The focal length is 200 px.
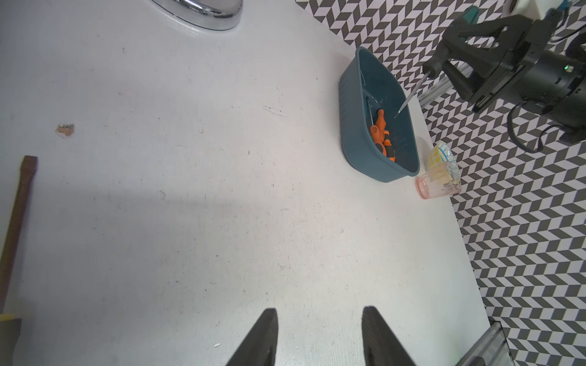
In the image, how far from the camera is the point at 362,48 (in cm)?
40.2

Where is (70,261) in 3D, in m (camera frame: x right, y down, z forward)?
(-0.164, 0.045, 0.142)

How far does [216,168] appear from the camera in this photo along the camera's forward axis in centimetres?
22.8

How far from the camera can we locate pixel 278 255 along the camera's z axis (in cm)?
23.8

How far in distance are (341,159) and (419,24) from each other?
1.519 feet

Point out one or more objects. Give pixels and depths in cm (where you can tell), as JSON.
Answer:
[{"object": "thin shaft", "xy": [410, 96]}, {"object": "box", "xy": [359, 142], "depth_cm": 32.9}]

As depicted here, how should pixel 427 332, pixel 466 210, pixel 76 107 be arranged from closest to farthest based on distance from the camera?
1. pixel 76 107
2. pixel 427 332
3. pixel 466 210

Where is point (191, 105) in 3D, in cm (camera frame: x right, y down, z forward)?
(-13.2, -9.2, 23.4)

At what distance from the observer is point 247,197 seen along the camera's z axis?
239mm

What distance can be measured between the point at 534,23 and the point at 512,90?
0.213 feet

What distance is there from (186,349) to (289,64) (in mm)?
405

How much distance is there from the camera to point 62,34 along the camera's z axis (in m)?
0.184

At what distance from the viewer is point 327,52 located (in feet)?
1.550

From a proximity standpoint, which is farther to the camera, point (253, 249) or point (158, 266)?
point (253, 249)

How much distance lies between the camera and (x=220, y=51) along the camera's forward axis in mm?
286

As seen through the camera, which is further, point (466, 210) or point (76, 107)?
point (466, 210)

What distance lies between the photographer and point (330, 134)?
1.225ft

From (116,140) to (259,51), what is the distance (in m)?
0.252
